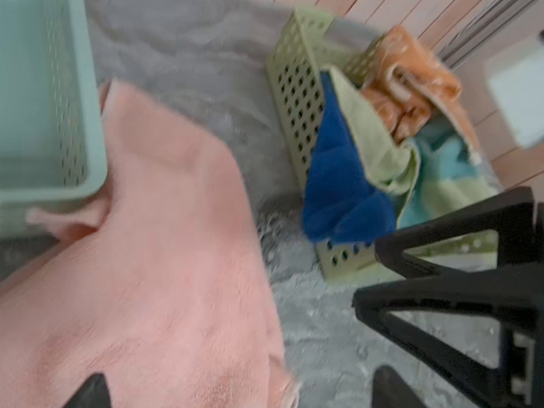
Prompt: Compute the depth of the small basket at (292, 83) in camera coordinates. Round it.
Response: 18 inches

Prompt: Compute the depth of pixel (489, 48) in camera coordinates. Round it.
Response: 30 inches

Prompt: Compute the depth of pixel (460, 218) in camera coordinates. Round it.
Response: 8 inches

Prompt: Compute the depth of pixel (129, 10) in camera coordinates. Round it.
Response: 16 inches

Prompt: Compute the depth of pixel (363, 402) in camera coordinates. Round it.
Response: 15 inches

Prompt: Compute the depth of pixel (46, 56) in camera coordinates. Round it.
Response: 13 inches

